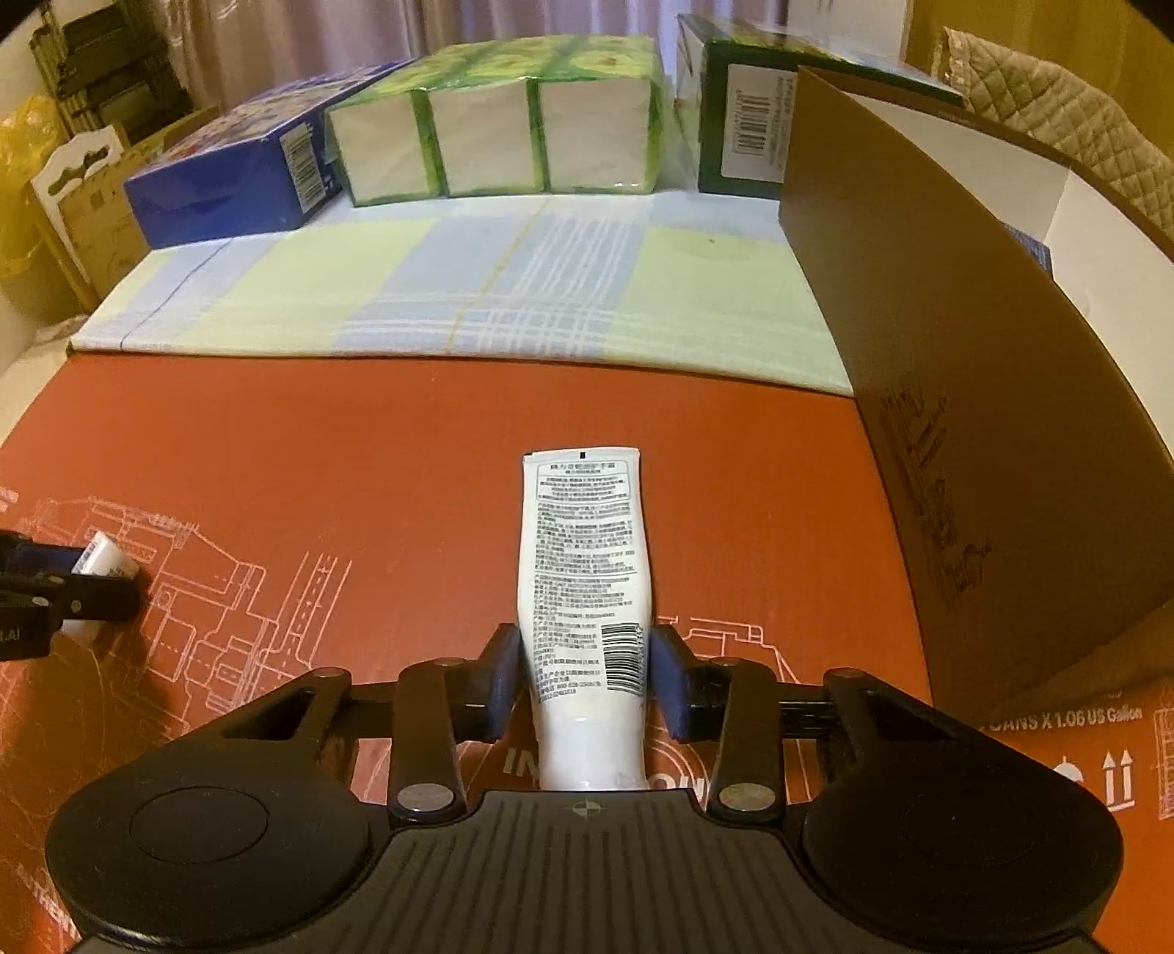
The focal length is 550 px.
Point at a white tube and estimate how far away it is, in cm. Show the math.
Pixel: (583, 572)
Edges: (517, 621), (653, 617)
Apparent size = sqrt((653 - 517)^2 + (621 - 617)^2) = 136 px
Actual size ≈ 3.8 cm
Distance from the camera = focal length * actual size / apparent size = 550 * 3.8 / 136 = 15.4 cm
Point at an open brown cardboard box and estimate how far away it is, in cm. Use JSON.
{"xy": [990, 381], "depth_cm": 12.4}
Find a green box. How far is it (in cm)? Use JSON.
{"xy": [741, 110], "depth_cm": 29.8}
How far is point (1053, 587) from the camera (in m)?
0.096
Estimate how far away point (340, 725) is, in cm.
7.7
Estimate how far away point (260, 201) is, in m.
0.345
